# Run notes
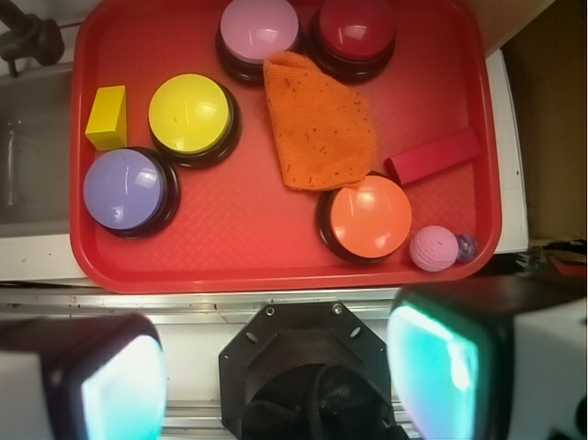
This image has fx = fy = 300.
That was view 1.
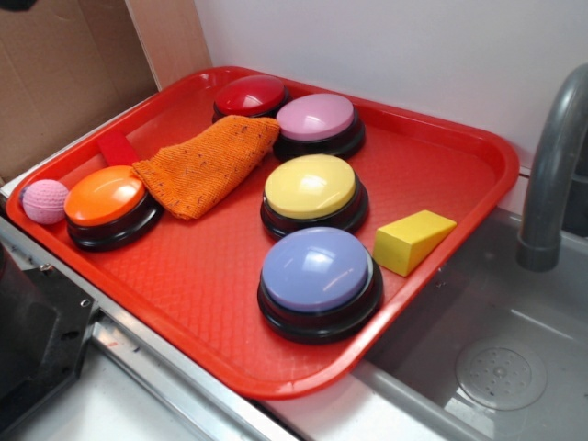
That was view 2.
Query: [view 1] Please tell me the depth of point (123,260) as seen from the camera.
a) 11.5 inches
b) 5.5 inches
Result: a
